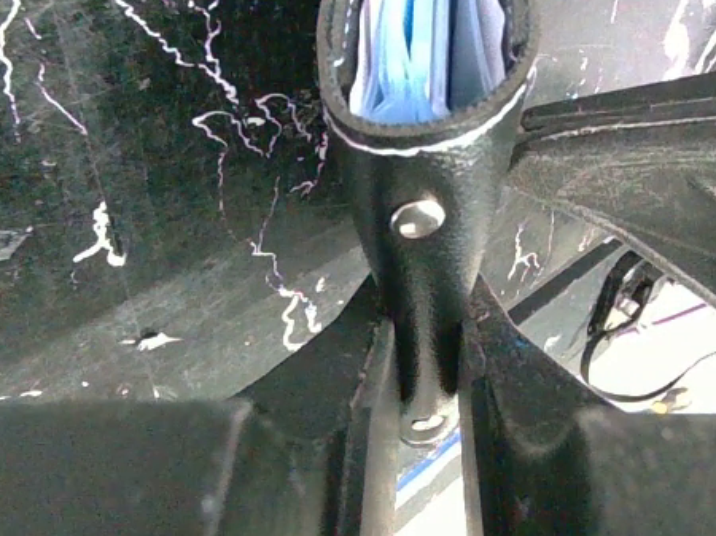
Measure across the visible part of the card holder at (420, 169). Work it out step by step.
True size ≈ 2.2 cm
Edge pixels: (331, 140), (515, 131)
Size in pixels = √((515 − 331)² + (140 − 131)²) = 184 px
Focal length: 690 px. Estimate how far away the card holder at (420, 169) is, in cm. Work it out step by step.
Distance = focal length × true size ÷ size in pixels = 690 × 2.2 ÷ 184 = 8.3 cm
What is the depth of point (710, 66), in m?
0.31
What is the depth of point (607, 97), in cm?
13.3
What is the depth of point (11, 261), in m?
0.11
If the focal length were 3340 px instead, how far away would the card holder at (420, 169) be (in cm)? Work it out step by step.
Distance = focal length × true size ÷ size in pixels = 3340 × 2.2 ÷ 184 = 39.9 cm
